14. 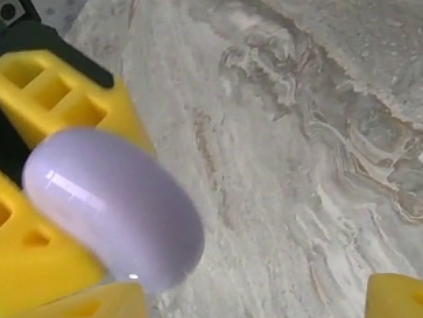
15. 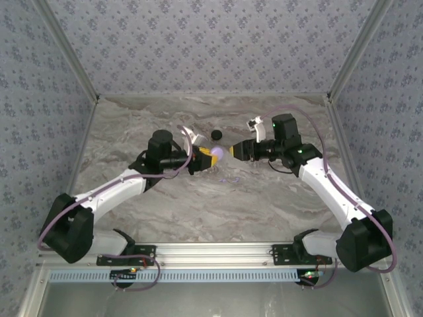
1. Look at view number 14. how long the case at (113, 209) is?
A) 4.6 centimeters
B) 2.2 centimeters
A
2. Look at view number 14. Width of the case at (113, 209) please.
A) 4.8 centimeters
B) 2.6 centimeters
B
